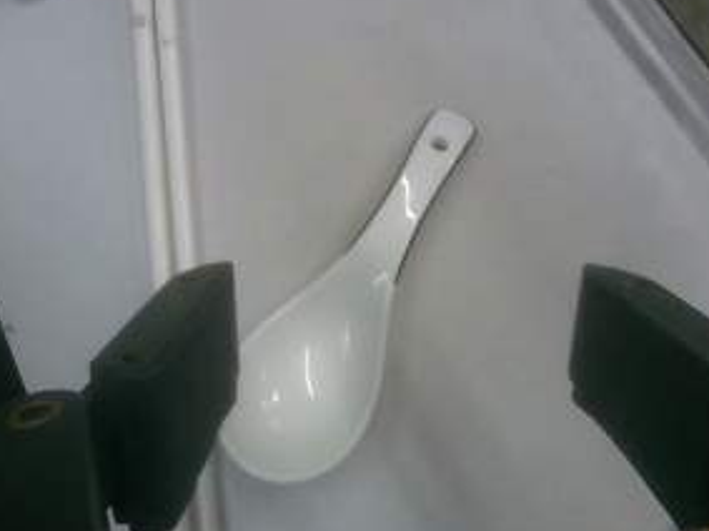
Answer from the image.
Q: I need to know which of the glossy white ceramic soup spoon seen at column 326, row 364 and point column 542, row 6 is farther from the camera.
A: My answer is point column 542, row 6.
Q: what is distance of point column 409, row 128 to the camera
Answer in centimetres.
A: About 19 cm.
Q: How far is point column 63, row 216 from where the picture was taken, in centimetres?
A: Estimated at 18 cm.
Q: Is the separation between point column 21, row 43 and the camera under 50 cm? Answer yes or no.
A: yes
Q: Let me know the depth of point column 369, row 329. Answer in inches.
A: Roughly 6 in from the viewpoint.
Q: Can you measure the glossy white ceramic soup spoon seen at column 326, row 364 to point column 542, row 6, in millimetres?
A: Roughly 162 mm in a straight line.
